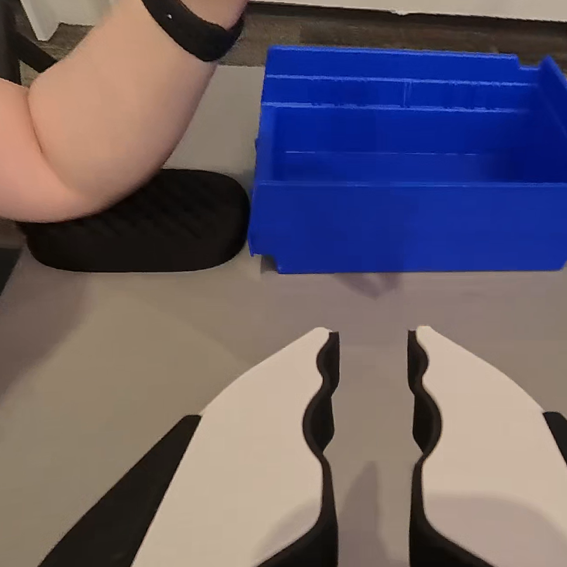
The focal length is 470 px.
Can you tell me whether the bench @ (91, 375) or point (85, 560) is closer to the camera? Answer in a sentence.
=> Measured from the camera, the closer of the bench @ (91, 375) and point (85, 560) is point (85, 560).
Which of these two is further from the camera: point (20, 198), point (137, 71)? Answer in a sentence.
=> In this photo, of point (20, 198) and point (137, 71), the more distant one is point (20, 198).
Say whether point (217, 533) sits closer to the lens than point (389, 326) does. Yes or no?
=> Yes.
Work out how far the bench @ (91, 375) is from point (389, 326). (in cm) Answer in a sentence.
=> The 3D distance between the bench @ (91, 375) and point (389, 326) comes to 22.9 cm.
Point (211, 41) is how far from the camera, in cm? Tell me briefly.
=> The camera sees point (211, 41) at a depth of 34.1 cm.
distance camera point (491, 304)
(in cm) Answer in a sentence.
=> As far as I can tell, point (491, 304) is 38.8 cm from the camera.
